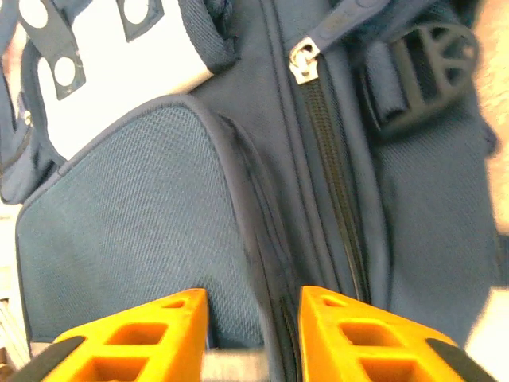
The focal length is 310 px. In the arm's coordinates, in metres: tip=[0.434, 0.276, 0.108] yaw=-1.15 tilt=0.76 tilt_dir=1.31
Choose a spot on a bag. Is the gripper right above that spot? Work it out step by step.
Bag: pixel (234, 157)
Where the gripper would land: (254, 302)
Offset right in the image ≈ -0.007 m
Offset up in the image ≈ 0.044 m
Image right, in the arm's axes = (cos(yaw), sin(yaw)) = (cos(-1.15), sin(-1.15)) = (0.408, -0.913)
Image up, in the arm's axes = (-sin(yaw), cos(yaw)) = (0.913, 0.408)
Move = offset right × image right + offset up × image up = -0.007 × (0.408, -0.913) + 0.044 × (0.913, 0.408) = (0.037, 0.024) m
New position = tip + move = (0.434, 0.276) + (0.037, 0.024) = (0.471, 0.300) m
Distance to move = √(0.037² + 0.024²) = 0.044 m
Lined up (within 0.02 m)? 0.044 ≥ 0.02, so no
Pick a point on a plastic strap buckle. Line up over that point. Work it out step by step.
Plastic strap buckle: pixel (444, 57)
Where the gripper would land: (254, 302)
Offset right in the image ≈ 0.044 m
Offset up in the image ≈ 0.076 m
Image right, in the arm's axes = (cos(yaw), sin(yaw)) = (cos(-1.15), sin(-1.15)) = (0.408, -0.913)
Image up, in the arm's axes = (-sin(yaw), cos(yaw)) = (0.913, 0.408)
Move = offset right × image right + offset up × image up = 0.044 × (0.408, -0.913) + 0.076 × (0.913, 0.408) = (0.087, -0.009) m
New position = tip + move = (0.434, 0.276) + (0.087, -0.009) = (0.521, 0.267) m
Distance to move = √(0.087² + (-0.009)²) = 0.087 m
Lined up already (within 0.02 m)? 0.087 ≥ 0.02, so no
